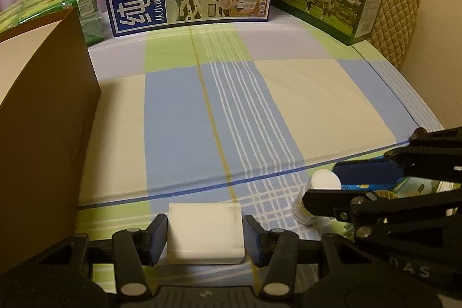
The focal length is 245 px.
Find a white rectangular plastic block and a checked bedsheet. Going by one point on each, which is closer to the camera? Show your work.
White rectangular plastic block: at (205, 232), depth: about 15.4 cm
Checked bedsheet: at (277, 99), depth: about 26.8 cm
Depths: 15.4 < 26.8
Closer to the camera: white rectangular plastic block
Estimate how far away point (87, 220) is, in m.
0.187
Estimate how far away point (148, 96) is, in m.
0.270
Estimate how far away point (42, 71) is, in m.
0.140
